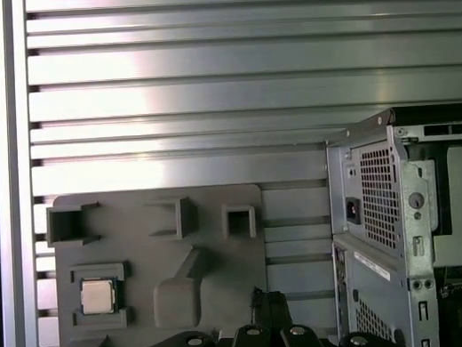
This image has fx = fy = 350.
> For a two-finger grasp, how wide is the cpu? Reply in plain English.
About 3.5 centimeters across.
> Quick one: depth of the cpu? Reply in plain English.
The camera is 35.1 centimeters from the cpu.
